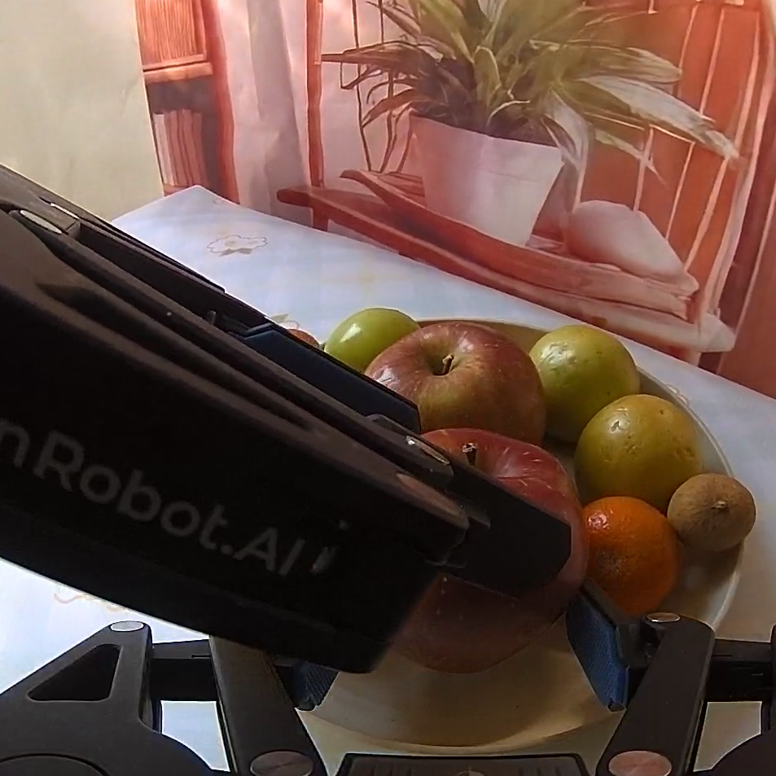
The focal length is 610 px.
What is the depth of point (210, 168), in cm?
61.5
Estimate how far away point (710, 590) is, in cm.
17.5
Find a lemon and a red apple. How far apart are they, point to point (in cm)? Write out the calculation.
Lemon: pixel (637, 448), depth ≈ 19.7 cm
Red apple: pixel (465, 374), depth ≈ 18.9 cm
Offset across the image ≈ 6.1 cm
Depth offset = 19.7 - 18.9 = 0.8 cm
Distance = √(offset across the image² + depth offset²) = √(6.1² + 0.8²) = 6.2 cm
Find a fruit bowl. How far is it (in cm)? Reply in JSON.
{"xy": [532, 702], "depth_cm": 15.6}
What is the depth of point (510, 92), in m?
0.379
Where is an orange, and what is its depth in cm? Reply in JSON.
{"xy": [633, 540], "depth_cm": 17.2}
